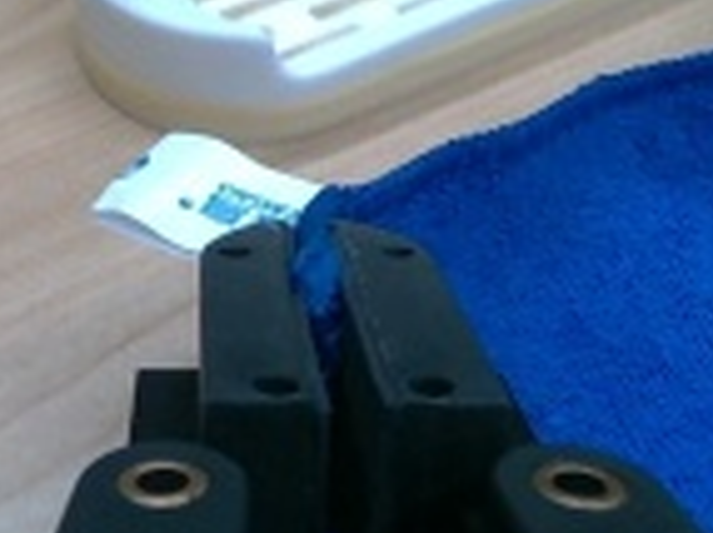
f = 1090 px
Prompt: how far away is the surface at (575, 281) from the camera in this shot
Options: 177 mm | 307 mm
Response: 177 mm

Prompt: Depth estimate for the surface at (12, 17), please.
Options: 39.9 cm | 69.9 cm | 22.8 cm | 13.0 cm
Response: 22.8 cm

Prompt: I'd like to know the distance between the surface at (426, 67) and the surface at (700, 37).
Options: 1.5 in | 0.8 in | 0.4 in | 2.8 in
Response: 2.8 in

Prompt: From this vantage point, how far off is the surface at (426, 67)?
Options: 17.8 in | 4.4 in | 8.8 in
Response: 8.8 in

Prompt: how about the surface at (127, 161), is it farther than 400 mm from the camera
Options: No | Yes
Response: No

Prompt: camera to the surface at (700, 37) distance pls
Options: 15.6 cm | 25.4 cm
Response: 25.4 cm

